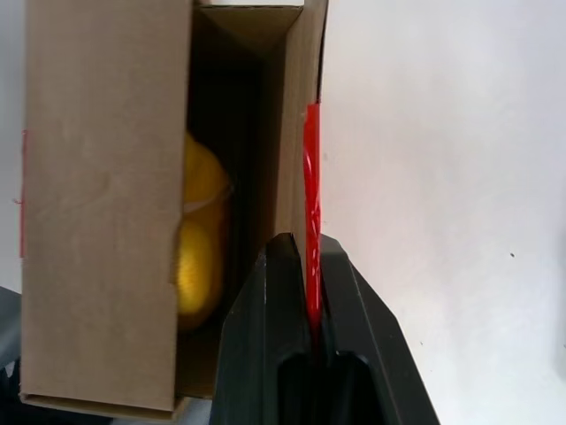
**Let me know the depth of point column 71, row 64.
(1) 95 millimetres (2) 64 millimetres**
1

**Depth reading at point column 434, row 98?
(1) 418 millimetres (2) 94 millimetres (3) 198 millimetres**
3

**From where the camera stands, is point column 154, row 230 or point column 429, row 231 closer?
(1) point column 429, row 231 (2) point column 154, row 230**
2

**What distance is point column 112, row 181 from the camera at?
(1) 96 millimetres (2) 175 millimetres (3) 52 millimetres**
1

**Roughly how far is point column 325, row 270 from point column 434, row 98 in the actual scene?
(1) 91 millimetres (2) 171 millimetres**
2

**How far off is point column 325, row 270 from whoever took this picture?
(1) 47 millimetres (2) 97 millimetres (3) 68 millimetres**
3

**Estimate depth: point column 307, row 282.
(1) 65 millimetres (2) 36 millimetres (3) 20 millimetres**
1

